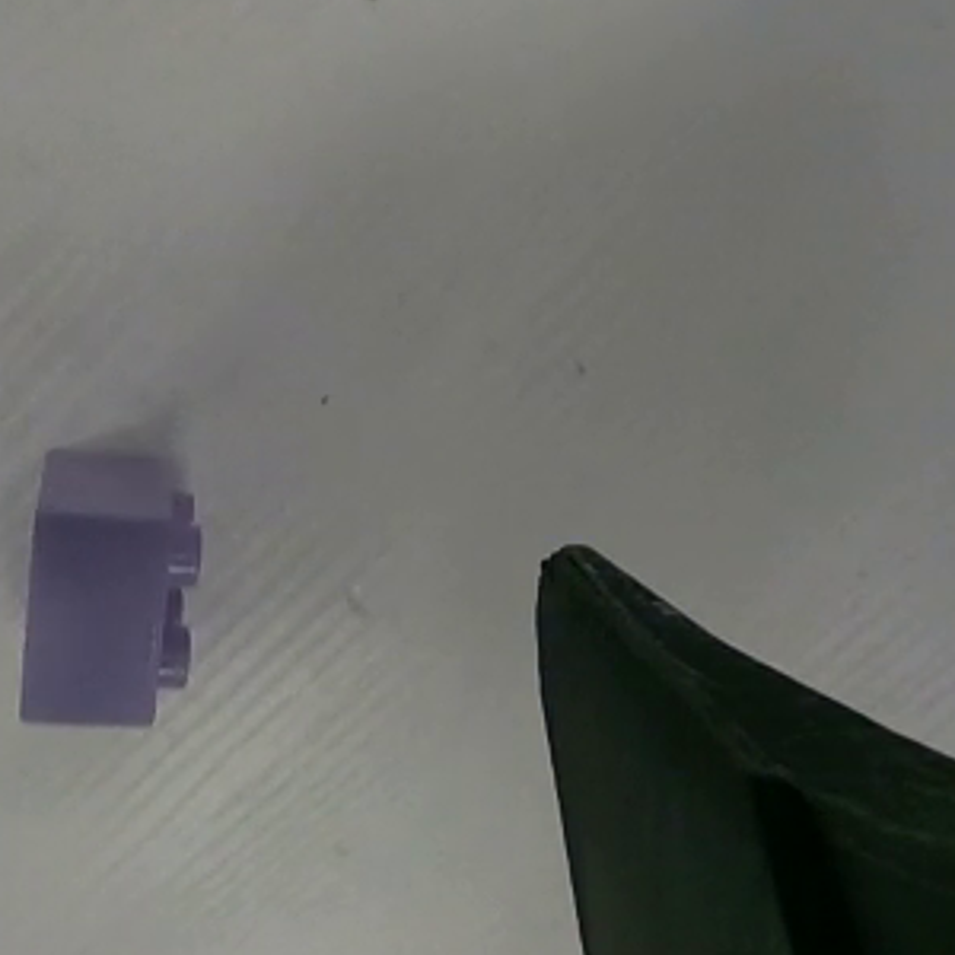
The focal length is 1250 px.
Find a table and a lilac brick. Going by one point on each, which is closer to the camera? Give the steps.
Table: pixel (822, 58), depth ≈ 19.8 cm
Lilac brick: pixel (106, 590), depth ≈ 17.0 cm
Comparison: 17.0 < 19.8
Closer: lilac brick
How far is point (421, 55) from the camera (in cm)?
18.8
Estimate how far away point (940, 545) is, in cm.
22.4
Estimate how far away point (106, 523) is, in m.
0.169
